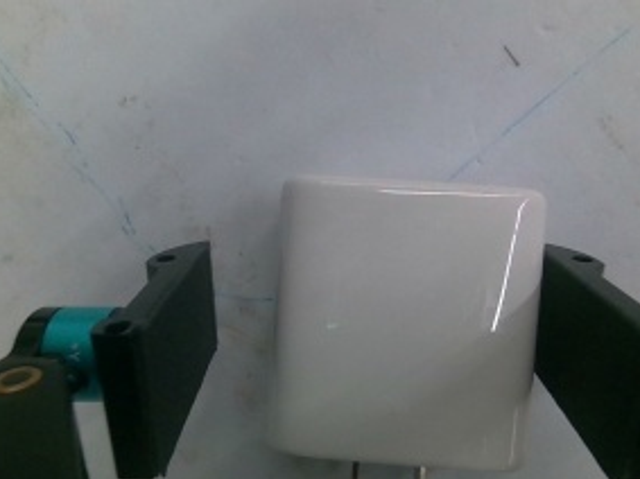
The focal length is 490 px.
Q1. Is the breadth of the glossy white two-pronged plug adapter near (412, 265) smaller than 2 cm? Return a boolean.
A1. false

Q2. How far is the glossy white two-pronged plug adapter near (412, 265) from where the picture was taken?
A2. Roughly 3.3 in.

